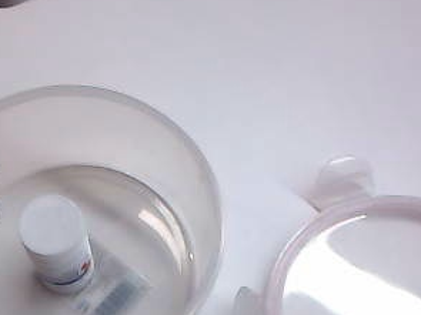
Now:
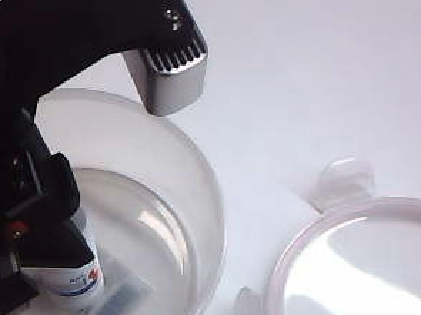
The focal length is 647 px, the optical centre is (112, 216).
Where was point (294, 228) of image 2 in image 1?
[293, 228]
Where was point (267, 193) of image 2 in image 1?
[266, 192]
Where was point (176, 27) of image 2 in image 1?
moved
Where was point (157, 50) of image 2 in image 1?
moved
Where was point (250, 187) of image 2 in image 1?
[249, 186]
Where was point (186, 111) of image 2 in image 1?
[185, 111]
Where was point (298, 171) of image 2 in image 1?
[298, 170]
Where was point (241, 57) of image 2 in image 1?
[241, 57]
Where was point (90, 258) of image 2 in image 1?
moved
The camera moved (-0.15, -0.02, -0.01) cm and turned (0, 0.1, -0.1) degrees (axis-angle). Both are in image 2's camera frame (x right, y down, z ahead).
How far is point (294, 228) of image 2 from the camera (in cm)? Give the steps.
Match in image 1: (293, 228)
Lens distortion: small
With the camera's turn undone = (293, 228) rotated by (0, -0.1, 0.1) degrees = (292, 228)
Parallax in x = 292 - 294 = -2 px, too small to triangulate
Estimated depth ~ 38.1 cm
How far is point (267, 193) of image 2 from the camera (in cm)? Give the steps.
Match in image 1: (266, 192)
Lens distortion: small
With the camera's turn undone = (266, 192) rotated by (0, -0.1, 0.1) degrees = (265, 192)
Parallax in x = 265 - 267 = -2 px, too small to triangulate
Estimated depth ~ 39.1 cm
